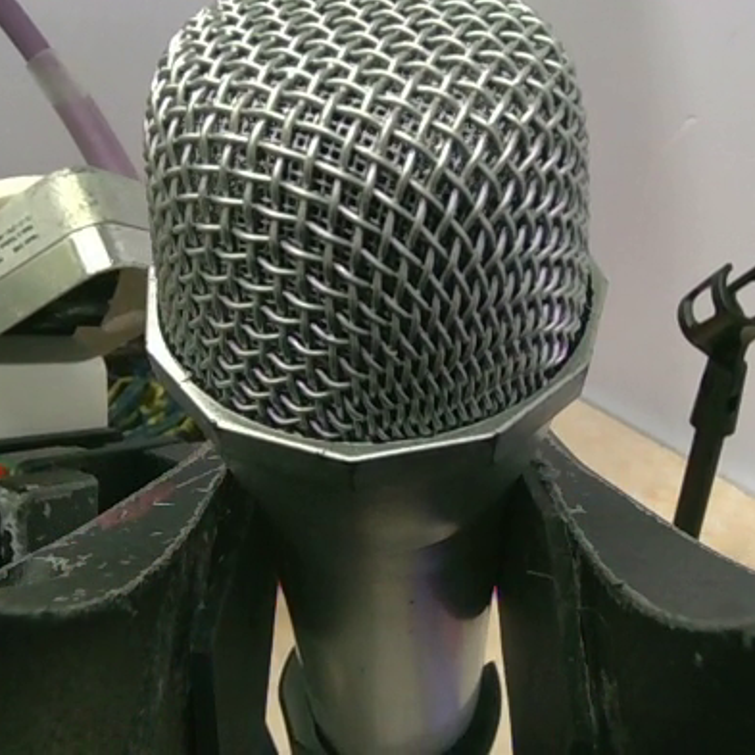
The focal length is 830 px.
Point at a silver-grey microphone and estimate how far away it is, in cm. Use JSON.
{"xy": [379, 279], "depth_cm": 7.4}
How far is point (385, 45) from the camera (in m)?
0.078
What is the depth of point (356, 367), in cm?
7.8
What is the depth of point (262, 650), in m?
0.103
